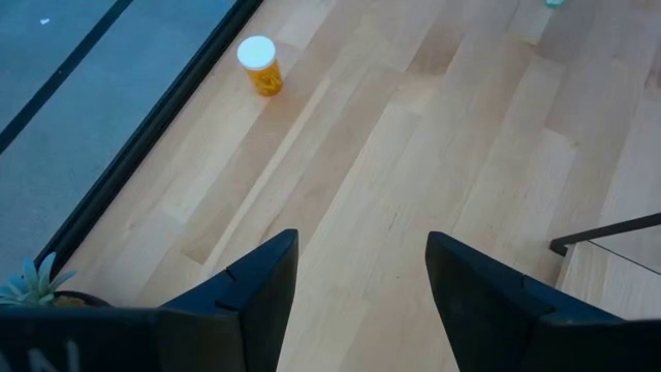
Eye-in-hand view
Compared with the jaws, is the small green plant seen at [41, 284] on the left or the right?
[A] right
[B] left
B
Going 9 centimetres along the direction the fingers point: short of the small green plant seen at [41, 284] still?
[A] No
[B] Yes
B
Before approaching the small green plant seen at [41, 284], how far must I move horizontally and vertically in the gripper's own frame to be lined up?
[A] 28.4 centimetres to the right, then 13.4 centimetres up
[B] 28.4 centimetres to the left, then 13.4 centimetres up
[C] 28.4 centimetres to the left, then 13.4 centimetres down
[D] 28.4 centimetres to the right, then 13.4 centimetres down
C
